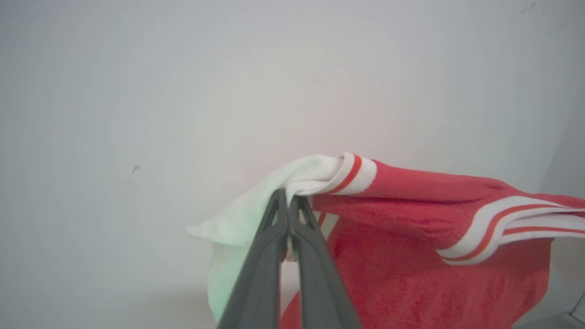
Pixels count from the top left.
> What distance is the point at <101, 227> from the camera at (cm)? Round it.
25 centimetres
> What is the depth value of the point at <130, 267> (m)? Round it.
0.27 metres
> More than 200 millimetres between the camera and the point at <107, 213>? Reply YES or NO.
YES
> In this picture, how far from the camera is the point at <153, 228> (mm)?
266 millimetres
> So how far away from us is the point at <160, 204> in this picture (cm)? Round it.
26 centimetres
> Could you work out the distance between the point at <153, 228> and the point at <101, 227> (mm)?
57 millimetres
